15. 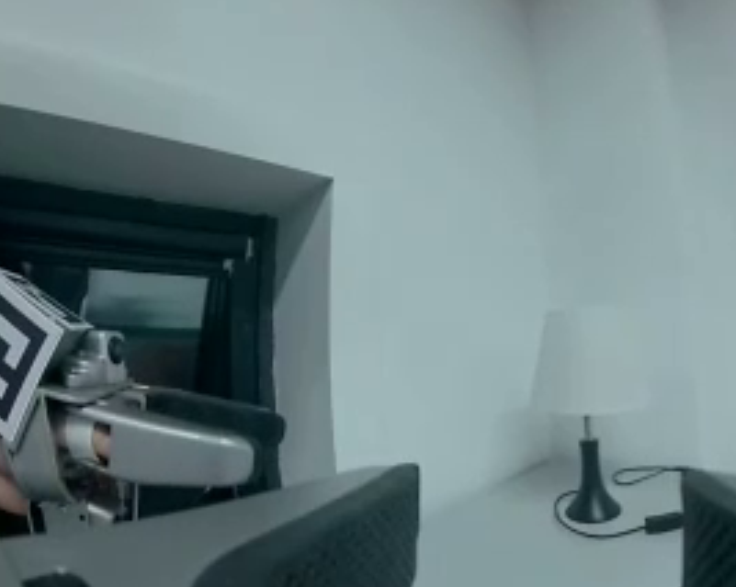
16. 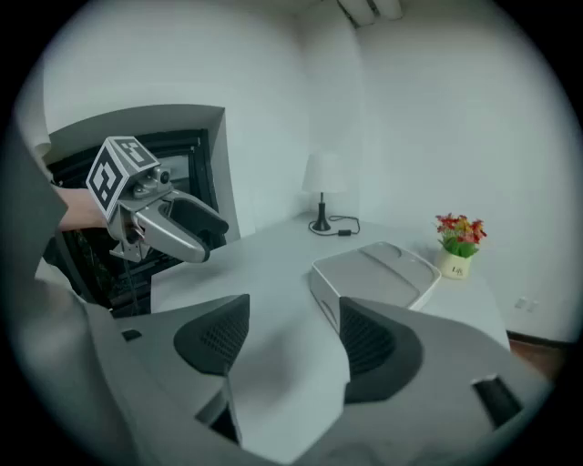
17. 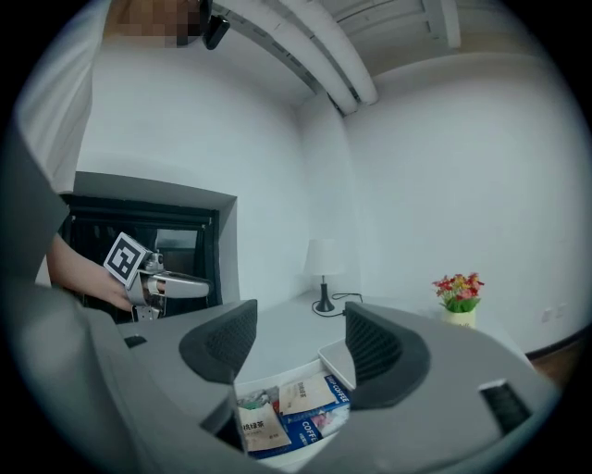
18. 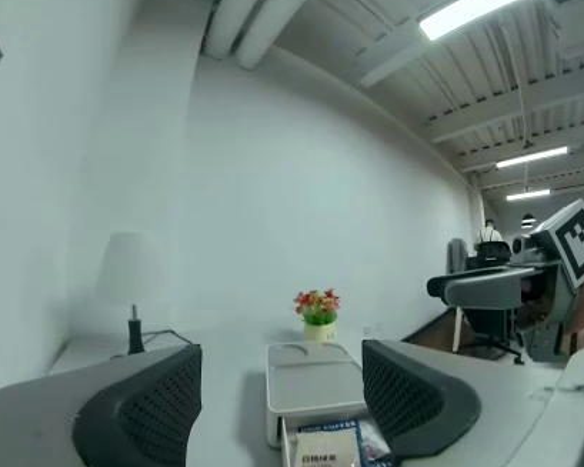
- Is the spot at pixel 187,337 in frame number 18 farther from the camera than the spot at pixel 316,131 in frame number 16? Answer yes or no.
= no
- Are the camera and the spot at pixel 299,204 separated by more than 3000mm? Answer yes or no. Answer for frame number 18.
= no
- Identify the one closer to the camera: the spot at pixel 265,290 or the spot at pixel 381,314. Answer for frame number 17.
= spot at pixel 381,314
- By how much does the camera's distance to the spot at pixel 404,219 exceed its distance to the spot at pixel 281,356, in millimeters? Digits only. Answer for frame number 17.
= 491
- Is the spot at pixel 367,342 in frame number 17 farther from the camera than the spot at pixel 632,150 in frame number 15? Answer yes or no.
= no
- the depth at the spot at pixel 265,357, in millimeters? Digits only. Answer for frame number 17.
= 339
